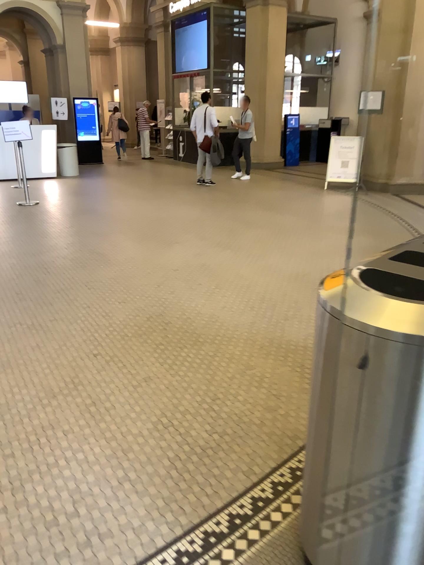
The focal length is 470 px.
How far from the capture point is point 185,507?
1.83m

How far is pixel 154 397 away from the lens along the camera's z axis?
2.54 metres

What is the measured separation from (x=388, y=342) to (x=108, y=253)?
4178 mm

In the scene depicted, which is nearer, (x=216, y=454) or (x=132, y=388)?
(x=216, y=454)

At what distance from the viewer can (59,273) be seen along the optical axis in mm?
4418

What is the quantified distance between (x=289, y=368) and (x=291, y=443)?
68cm

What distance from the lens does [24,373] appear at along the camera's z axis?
2.77m

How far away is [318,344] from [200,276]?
3.11 meters

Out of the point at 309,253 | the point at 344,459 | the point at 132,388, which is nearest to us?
the point at 344,459

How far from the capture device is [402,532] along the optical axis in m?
1.25

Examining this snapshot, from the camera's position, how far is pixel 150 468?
2033 millimetres

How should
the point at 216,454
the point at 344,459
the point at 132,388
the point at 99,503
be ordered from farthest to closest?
the point at 132,388
the point at 216,454
the point at 99,503
the point at 344,459

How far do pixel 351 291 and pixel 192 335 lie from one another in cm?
220

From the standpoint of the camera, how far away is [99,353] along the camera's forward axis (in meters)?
2.99

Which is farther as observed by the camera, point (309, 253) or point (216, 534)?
point (309, 253)

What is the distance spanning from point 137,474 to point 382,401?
4.04 feet

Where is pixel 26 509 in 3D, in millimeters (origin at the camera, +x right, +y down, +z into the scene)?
(-725, 892, 1826)

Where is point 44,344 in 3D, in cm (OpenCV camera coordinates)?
(-112, 42, 311)

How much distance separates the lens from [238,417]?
2.38 m

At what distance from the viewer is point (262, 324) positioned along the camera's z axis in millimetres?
3395

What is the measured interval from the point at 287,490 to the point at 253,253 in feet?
10.8

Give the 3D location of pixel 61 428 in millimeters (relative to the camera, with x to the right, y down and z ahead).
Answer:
(-736, 718, 2285)
